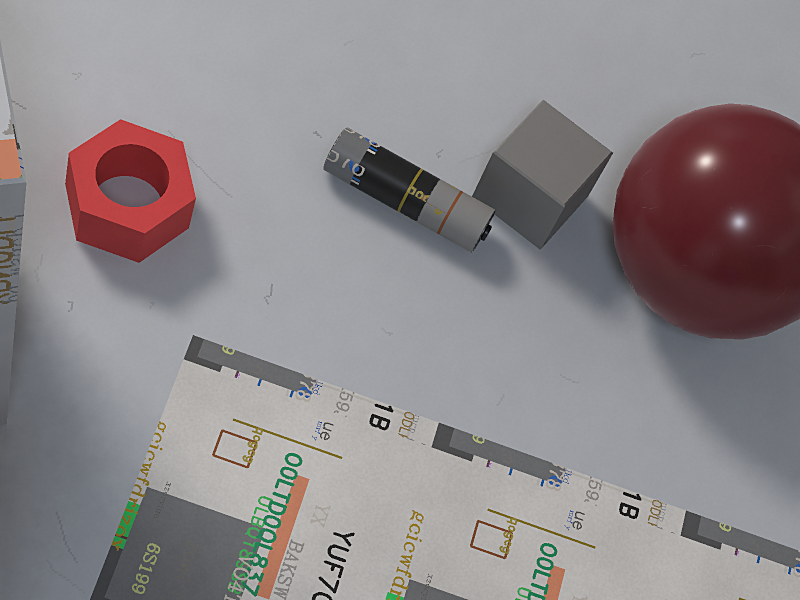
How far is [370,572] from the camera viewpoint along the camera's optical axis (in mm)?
503

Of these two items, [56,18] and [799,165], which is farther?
[56,18]

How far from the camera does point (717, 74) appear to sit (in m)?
0.61

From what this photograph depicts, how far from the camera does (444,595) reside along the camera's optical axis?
50.4 cm

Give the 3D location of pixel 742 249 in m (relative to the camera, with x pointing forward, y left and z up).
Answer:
(0.508, -0.091, 0.013)

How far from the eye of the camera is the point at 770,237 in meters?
0.51

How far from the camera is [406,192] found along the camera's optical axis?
0.55m

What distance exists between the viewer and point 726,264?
509 millimetres

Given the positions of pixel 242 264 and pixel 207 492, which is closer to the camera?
pixel 207 492

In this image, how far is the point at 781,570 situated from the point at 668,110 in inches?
5.99

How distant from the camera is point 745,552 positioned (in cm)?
52.9

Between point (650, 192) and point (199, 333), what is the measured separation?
5.11 inches

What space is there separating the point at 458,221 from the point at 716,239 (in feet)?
0.25

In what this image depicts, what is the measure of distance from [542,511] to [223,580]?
0.09 meters

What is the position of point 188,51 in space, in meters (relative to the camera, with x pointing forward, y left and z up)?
(0.568, 0.063, 0.074)

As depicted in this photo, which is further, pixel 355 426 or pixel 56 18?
pixel 56 18

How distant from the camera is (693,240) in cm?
51.1

